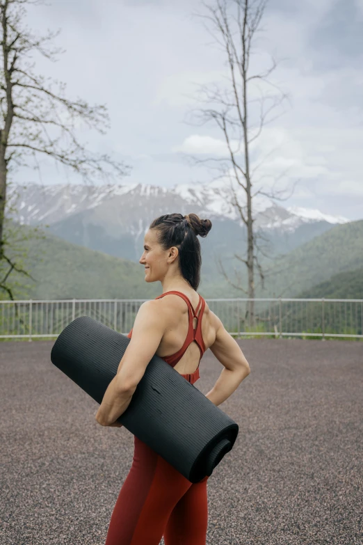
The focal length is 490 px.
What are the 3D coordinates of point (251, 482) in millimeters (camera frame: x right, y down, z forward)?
(504, 1511, 3512)

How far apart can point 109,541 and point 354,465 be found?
2.93 m

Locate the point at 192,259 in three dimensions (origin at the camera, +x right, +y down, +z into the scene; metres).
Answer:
(0.04, -0.05, 1.68)

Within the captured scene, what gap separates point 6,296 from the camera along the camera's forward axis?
16766 mm

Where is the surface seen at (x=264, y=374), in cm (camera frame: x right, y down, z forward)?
(140, 172, 819)

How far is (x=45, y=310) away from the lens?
13.6 m

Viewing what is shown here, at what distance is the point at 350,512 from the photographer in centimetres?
301

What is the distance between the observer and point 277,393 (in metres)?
6.68

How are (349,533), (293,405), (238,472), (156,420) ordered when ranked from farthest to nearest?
(293,405), (238,472), (349,533), (156,420)

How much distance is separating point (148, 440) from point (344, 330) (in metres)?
12.9

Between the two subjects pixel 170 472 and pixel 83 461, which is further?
pixel 83 461

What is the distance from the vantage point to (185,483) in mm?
1574

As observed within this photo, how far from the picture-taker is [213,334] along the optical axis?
1.76m

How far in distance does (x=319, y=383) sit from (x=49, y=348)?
6.83m

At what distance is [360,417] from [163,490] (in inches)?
179

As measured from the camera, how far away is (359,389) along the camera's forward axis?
704 cm

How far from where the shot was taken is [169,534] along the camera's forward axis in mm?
1712

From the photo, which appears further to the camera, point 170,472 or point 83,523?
point 83,523

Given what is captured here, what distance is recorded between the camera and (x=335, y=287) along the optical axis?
63719 millimetres

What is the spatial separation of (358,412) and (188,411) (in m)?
4.89

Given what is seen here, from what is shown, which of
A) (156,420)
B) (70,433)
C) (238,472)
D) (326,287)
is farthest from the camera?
(326,287)

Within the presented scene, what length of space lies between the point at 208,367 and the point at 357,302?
5.87 meters

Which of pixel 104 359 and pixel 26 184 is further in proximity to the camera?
pixel 26 184
